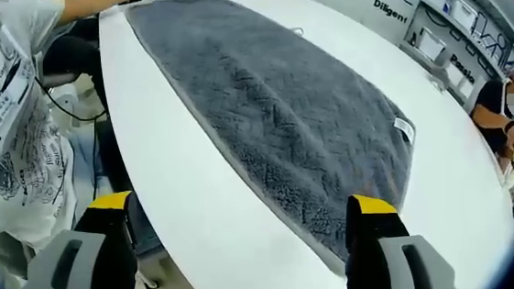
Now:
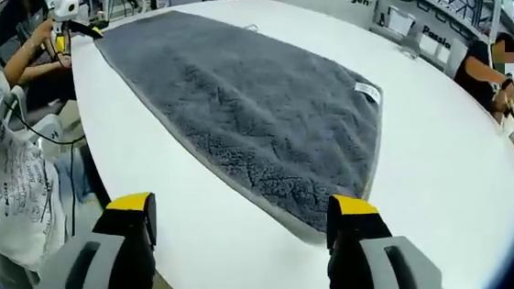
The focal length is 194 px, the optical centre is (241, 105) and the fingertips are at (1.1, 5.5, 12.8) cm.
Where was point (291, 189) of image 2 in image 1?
[337, 229]
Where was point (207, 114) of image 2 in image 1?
[261, 135]
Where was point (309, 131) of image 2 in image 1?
[355, 169]
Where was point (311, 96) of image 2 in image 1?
[357, 127]
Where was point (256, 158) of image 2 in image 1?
[311, 197]
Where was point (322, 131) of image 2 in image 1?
[365, 170]
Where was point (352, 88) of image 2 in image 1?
[391, 123]
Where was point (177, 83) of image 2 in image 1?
[225, 90]
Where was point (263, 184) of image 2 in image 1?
[313, 223]
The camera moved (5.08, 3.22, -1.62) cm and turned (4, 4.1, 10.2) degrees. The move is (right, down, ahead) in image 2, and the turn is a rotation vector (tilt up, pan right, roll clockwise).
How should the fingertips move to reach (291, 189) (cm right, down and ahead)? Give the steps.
In image 1: (337, 229)
Lens distortion: too large to triangulate
Depth ≈ 14.4 cm
Right of the camera ≈ 4.1 cm
Down from the camera ≈ 6.9 cm
From the fingertips = (right, down, depth) - fingertips = (4.1, 6.9, 14.4) - (1.1, 5.5, 12.8) = (3.0, 1.4, 1.6) cm
Between the fingers? no
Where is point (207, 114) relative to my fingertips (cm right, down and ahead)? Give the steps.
In image 1: (261, 135)
Lens distortion: small
Corrected for the turn = (261, 135) rotated by (-4, -4.1, -10.2) degrees = (254, 146)
Shift in x = 254 - 207 = 47 px
Pixels from centre = 254 - 241 = 13 px
Depth = (focal length × move right - pixels from centre × move ahead) / shift = (194 × 5.08 - 13 × (-1.62)) / 47 = (985.52 - (-21.06)) / 47 = 1006.58 / 47 = 21.4 cm
Right of the camera = (x - centre x) × depth / focal length = (207 - 241) × 21.4 / 194 = -3.8 cm
Down from the camera = (y - centre y) × depth / focal length = (114 - 105) × 21.4 / 194 = 1.0 cm
From the fingertips = (right, down, depth) - fingertips = (-3.8, 1.0, 21.4) - (1.1, 5.5, 12.8) = (-4.9, -4.5, 8.6) cm
Between the fingers? no
